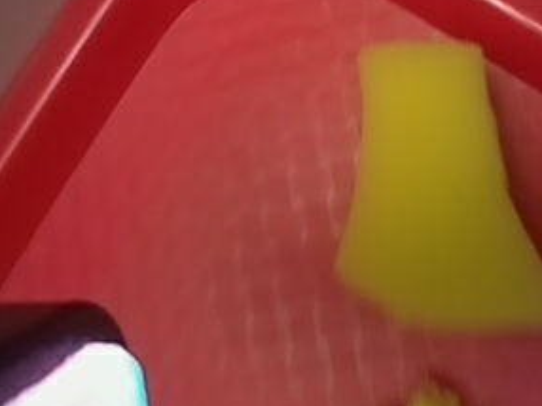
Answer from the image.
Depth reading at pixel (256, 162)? I'd say 0.157 metres.
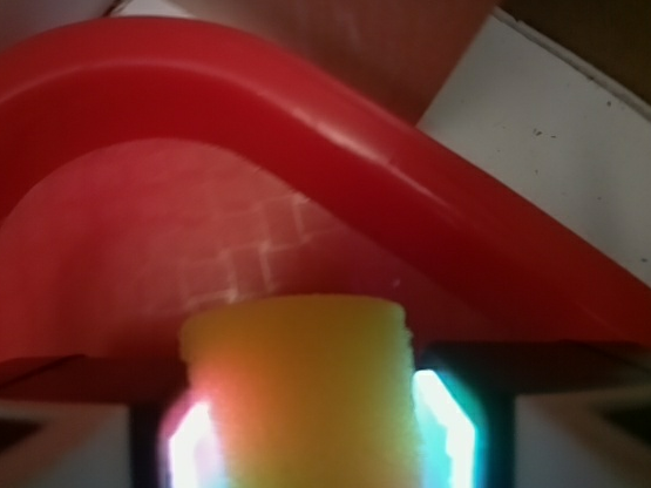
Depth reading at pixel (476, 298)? I'd say 0.075 metres.
